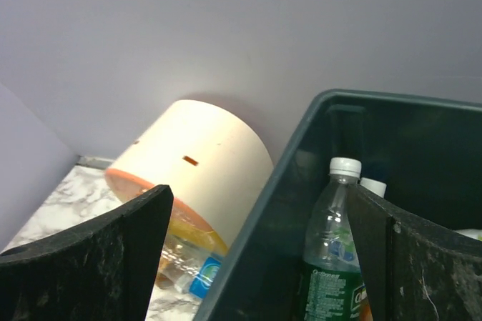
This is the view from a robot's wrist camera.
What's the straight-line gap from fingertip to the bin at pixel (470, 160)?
Something like 244 millimetres.
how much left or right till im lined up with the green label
Roughly 64 millimetres to the right for the green label.
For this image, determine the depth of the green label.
Roughly 288 millimetres.
